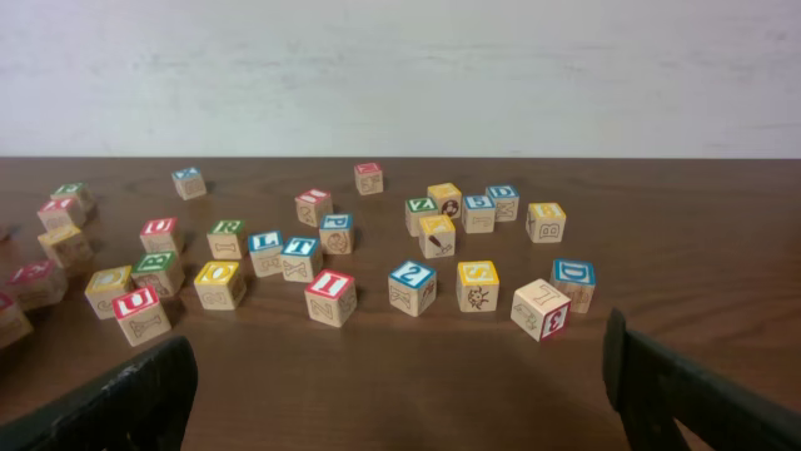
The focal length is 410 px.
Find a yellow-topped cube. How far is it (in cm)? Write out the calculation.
Pixel: (546, 219)
Opposite edges: (526, 222), (565, 222)
Apparent span = 565 − 526 = 39 px
Physical span ≈ 3.7 cm
Depth = focal length × physical span ÷ apparent span = 410 × 3.7 ÷ 39 = 38.9 cm
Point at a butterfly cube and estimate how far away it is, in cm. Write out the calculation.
Pixel: (413, 277)
Opposite edges: (402, 310), (421, 264)
Apparent span = √((421 − 402)² + (310 − 264)²) = 50 px
Physical span ≈ 4.1 cm
Depth = focal length × physical span ÷ apparent span = 410 × 4.1 ÷ 50 = 33.6 cm
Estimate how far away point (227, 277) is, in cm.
33.9
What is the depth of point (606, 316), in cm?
32.6
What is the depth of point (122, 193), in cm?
55.2
